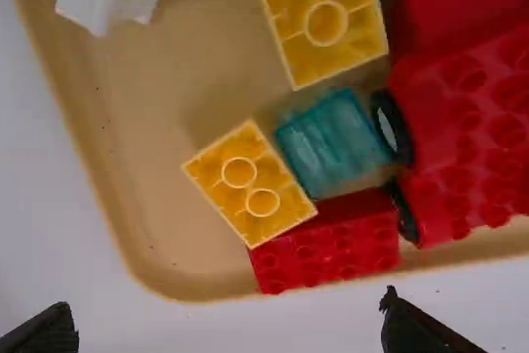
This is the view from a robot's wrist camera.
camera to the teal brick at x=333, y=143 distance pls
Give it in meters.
0.146 m
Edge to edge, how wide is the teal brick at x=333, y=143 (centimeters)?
3.4 cm
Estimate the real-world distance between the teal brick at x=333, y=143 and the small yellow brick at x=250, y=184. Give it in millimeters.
35 mm
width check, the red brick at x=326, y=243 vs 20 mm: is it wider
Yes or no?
Yes
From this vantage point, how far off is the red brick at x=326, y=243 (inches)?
6.4 in
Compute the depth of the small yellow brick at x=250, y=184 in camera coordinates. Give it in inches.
5.8 in
